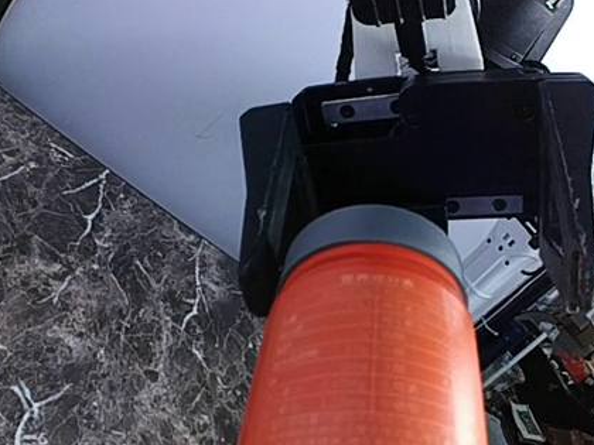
I need the actual distance from pixel (342, 437) to pixel (127, 28), not the on-screen one. In centimeters, please. Answer in a sentence.
The distance is about 70.8 centimeters.
Which of these two is further from the camera: pixel (239, 165), pixel (222, 414)? Answer in a sentence.
Pixel (239, 165) is the farther one.
How much distance separates the camera from pixel (127, 28) in centimeters? Tell me briefly.
Somewhere near 64.8 centimeters.
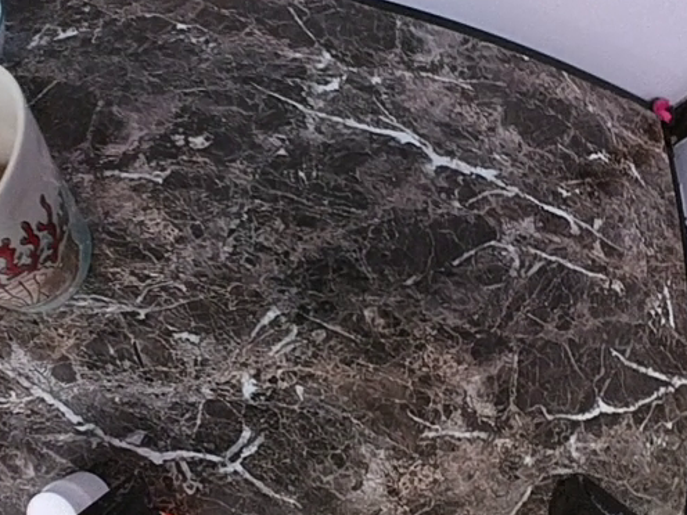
I need the actual distance from pixel (230, 309) to pixel (569, 446), not the on-screen one. In centimeters, please. Answer in a sentence.
The distance is about 26.0 centimeters.
Which of these two is further from the camera: pixel (381, 107), pixel (230, 309)? Answer in a sentence.
Pixel (381, 107) is the farther one.
How much distance separates the camera from pixel (201, 446) in centimeters? Tell me briefly.
Somewhere near 25.4 centimeters.
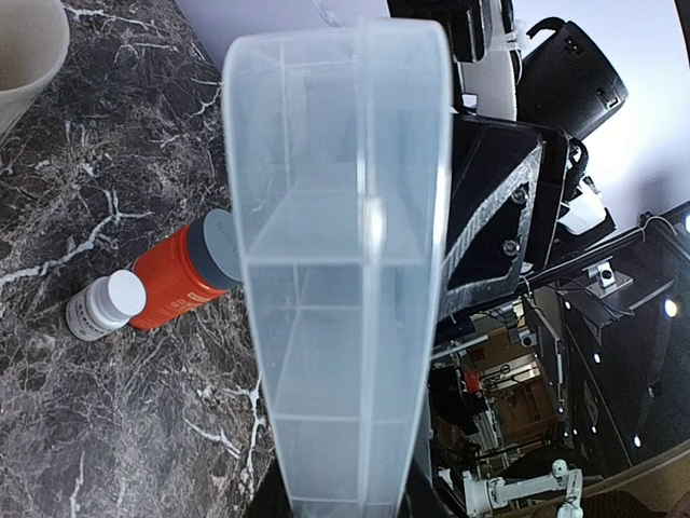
I need the actual distance from pixel (127, 261) to pixel (585, 75), not the on-screen one. In centimeters, please. Answer in a sentence.
The distance is about 34.5 centimeters.
Which of these two is further from the camera: pixel (619, 394), pixel (127, 261)? Answer in a sentence.
Pixel (619, 394) is the farther one.
How much distance separates the camera from pixel (239, 354) in centimeters? Tell me briefly.
Somewhere near 36.1 centimeters.
